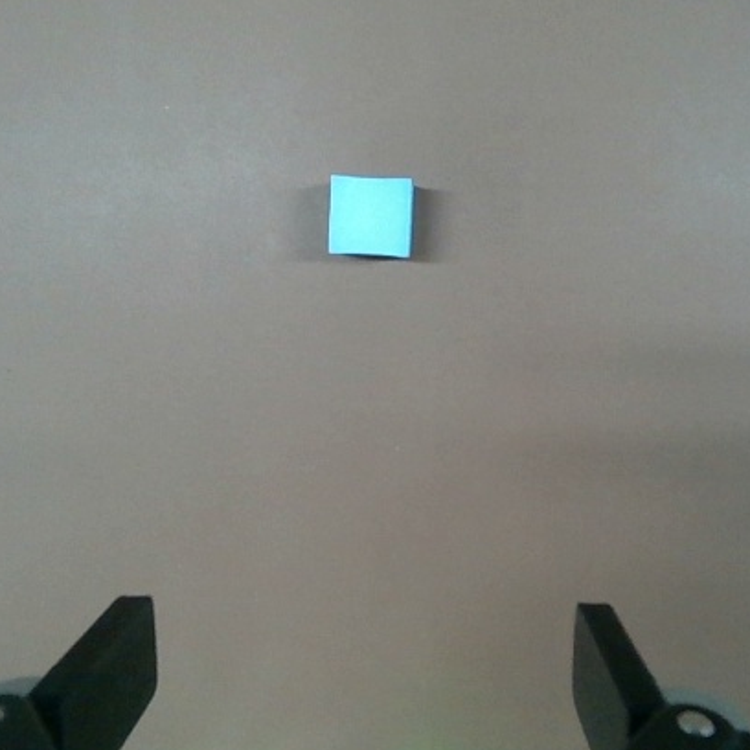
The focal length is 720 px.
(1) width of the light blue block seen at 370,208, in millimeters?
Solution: 62 mm, roughly.
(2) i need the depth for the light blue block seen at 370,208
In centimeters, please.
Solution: 54.4 cm or so.
